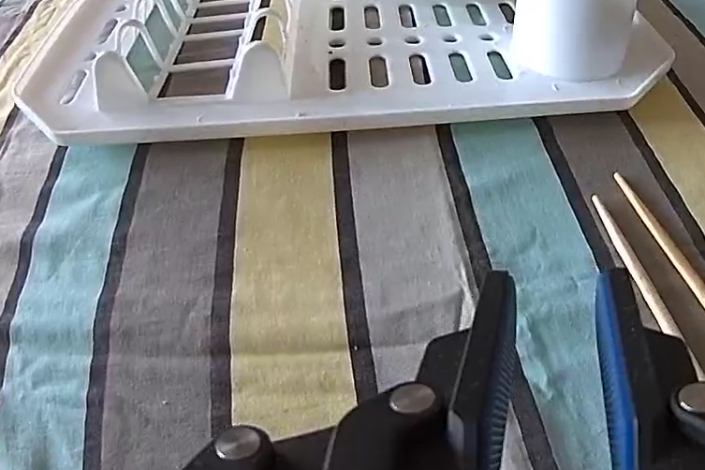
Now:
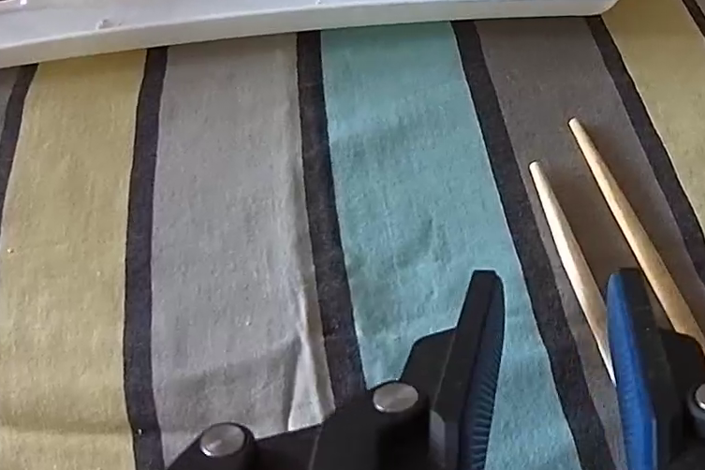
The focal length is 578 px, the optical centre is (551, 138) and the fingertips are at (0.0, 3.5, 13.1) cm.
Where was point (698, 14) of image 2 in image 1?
[695, 106]
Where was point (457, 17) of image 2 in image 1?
[536, 114]
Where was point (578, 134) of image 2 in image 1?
[619, 181]
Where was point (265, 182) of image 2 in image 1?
[430, 209]
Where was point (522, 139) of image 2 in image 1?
[585, 184]
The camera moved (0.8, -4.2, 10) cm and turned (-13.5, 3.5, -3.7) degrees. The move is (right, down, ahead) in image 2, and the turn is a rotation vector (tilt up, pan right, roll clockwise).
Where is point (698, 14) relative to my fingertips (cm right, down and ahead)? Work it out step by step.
In image 1: (695, 106)
Lens distortion: too large to triangulate
Estimated depth ≈ 23.6 cm
Right of the camera ≈ 6.3 cm
Down from the camera ≈ -5.3 cm
Offset = (right, down, depth) - fingertips = (6.3, -5.3, 23.6) - (0.0, 3.5, 13.1) = (6.3, -8.8, 10.5) cm
Between the fingers? no
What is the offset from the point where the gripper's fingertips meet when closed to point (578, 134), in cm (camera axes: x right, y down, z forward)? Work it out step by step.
In image 1: (619, 181)
Lens distortion: small
Corrected for the turn = (619, 181) rotated by (13.5, -3.5, 3.7) degrees = (585, 47)
Parallax in y = 47 - 134 = -87 px
Pixels from centre = 47 - 138 = -91 px
Depth = (focal length * move down - pixels from centre * move ahead) / parallax = (578 * (-4.2) - (-91) * 10) / (-87) = (-2427.6 - (-910)) / (-87) = -1517.6 / (-87) = 17.4 cm
Right of the camera = (x - centre x) * depth / focal length = (578 - 551) * 17.4 / 578 = 0.8 cm
Down from the camera = (y - centre y) * depth / focal length = (134 - 138) * 17.4 / 578 = -0.1 cm
Offset = (right, down, depth) - fingertips = (0.8, -0.1, 17.4) - (0.0, 3.5, 13.1) = (0.8, -3.6, 4.3) cm
Between the fingers? no
